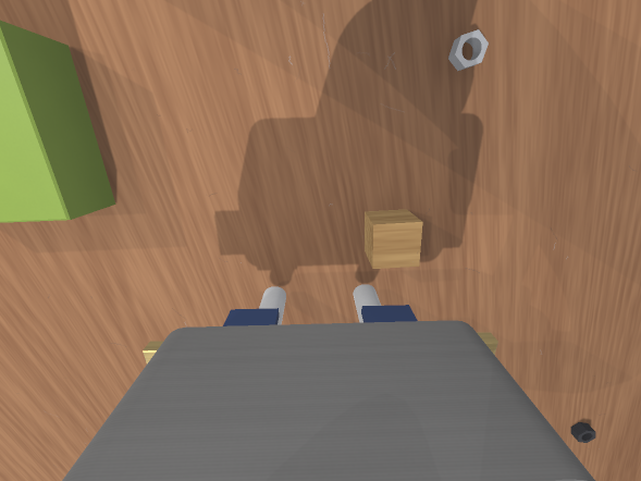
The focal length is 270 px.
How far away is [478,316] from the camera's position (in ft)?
0.581

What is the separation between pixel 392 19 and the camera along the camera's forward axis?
0.118 meters

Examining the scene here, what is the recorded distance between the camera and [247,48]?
4.76 inches

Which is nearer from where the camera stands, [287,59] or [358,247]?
[287,59]

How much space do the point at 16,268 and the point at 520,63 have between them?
0.290 metres

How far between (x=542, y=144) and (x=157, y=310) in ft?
0.780

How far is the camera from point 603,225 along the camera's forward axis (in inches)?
6.14

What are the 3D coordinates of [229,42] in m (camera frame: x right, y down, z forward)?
(-0.041, -0.089, 0.120)

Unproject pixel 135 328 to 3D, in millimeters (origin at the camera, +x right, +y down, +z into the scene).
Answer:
(-118, 56, 175)

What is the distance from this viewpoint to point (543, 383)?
20.0cm

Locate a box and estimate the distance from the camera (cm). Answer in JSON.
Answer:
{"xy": [31, 131], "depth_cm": 10.4}

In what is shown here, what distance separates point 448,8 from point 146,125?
150mm

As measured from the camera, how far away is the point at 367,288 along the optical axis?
0.492 ft

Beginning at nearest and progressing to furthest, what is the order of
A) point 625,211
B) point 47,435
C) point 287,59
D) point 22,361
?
point 287,59 < point 625,211 < point 22,361 < point 47,435

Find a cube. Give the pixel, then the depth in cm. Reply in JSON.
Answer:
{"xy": [392, 238], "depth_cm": 13.1}

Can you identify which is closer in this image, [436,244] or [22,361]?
[436,244]

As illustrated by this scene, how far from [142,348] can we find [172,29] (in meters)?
0.184

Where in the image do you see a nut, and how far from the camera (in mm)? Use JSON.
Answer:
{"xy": [477, 48], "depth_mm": 120}

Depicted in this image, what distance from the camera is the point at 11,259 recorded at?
156 millimetres

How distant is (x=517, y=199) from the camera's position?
14.9cm
